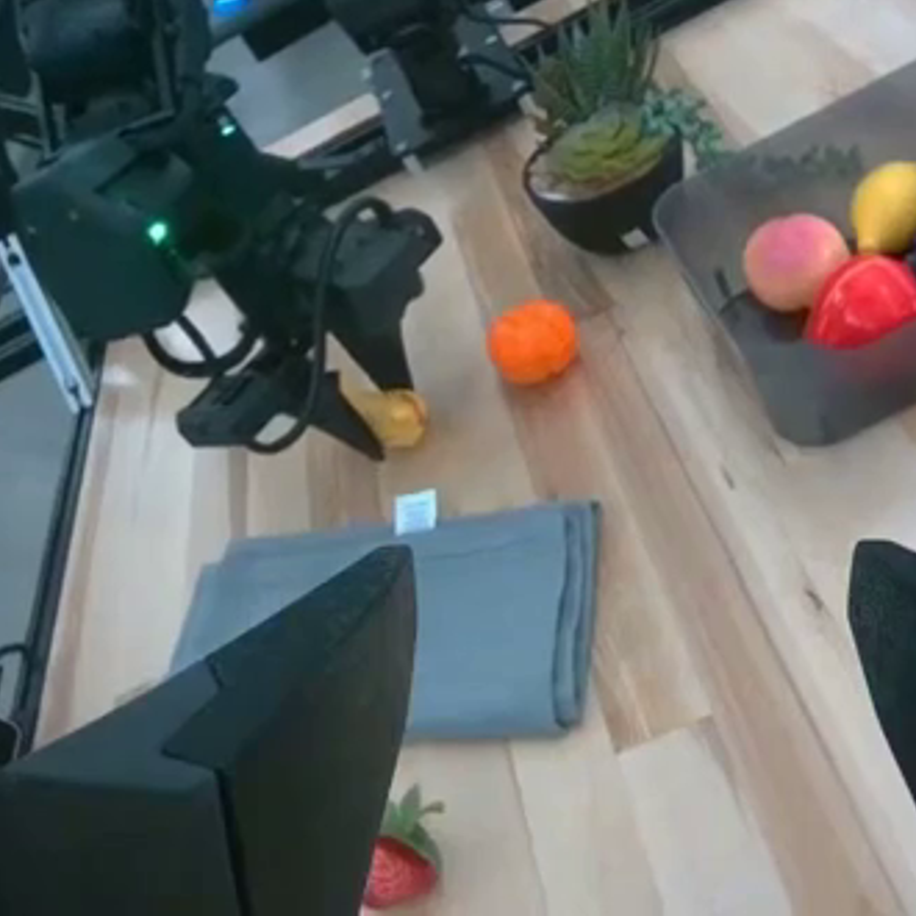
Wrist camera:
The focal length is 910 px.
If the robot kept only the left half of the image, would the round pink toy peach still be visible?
no
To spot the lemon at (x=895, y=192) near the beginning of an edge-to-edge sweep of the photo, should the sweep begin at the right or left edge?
right
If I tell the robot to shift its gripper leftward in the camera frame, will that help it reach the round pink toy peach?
no
